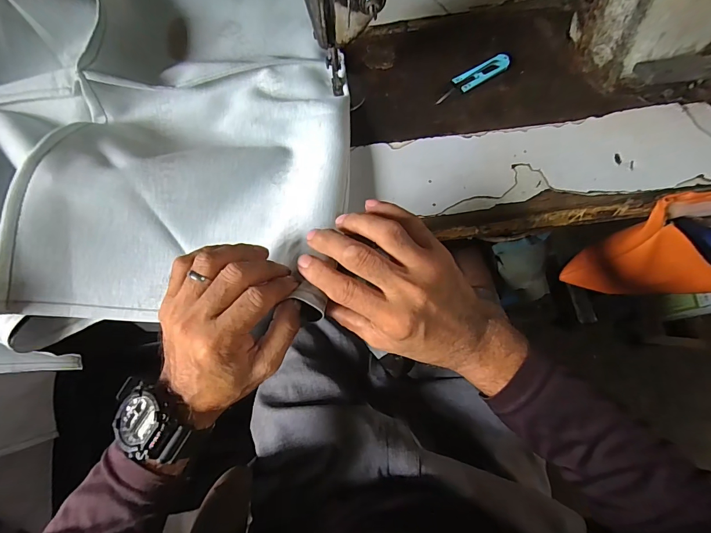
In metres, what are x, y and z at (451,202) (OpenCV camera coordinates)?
(0.096, -0.064, 0.380)

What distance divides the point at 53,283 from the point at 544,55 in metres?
0.578

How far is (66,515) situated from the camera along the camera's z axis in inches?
10.72

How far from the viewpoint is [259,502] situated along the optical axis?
0.451 meters

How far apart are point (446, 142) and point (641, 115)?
8.08 inches

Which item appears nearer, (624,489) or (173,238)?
(624,489)

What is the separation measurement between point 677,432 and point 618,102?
974mm

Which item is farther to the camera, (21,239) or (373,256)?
(21,239)

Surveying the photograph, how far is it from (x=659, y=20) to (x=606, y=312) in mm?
869

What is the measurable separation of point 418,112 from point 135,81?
0.316 metres

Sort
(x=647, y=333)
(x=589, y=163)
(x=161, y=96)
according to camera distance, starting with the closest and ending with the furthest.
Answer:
(x=589, y=163)
(x=161, y=96)
(x=647, y=333)

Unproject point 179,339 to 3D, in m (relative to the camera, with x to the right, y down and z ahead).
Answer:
(-0.122, 0.051, 0.261)

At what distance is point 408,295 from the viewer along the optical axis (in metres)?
0.268

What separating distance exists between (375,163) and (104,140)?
0.271 meters

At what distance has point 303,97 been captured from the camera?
1.451 feet

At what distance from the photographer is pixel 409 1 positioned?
0.502m

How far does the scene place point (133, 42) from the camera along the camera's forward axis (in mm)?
452

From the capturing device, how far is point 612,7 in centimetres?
37.6

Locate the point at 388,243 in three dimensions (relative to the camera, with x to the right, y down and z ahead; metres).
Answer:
(0.024, -0.016, 0.270)

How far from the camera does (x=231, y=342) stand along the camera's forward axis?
258mm

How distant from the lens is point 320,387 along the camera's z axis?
52.3 cm

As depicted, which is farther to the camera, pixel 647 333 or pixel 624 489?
pixel 647 333

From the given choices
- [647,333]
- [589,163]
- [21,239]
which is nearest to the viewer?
[21,239]
